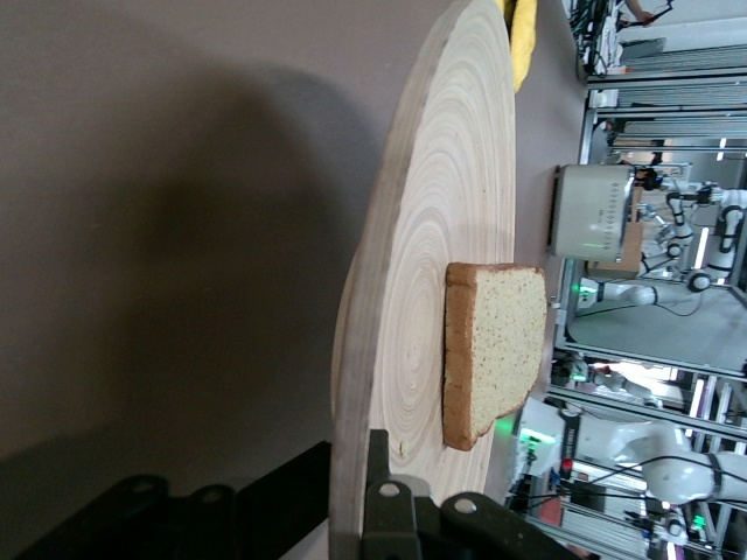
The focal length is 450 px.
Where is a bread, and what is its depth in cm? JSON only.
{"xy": [496, 303], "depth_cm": 28.1}
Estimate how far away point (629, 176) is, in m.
1.091
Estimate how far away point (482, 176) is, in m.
0.269
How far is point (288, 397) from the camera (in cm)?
26.6
